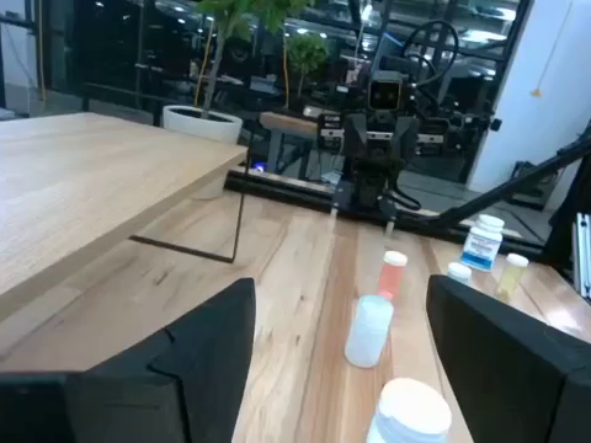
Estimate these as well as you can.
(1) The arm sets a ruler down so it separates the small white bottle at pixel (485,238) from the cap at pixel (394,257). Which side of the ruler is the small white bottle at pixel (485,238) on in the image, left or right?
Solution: right
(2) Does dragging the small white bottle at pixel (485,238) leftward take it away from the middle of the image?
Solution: no
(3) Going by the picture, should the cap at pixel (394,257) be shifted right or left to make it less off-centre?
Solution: left
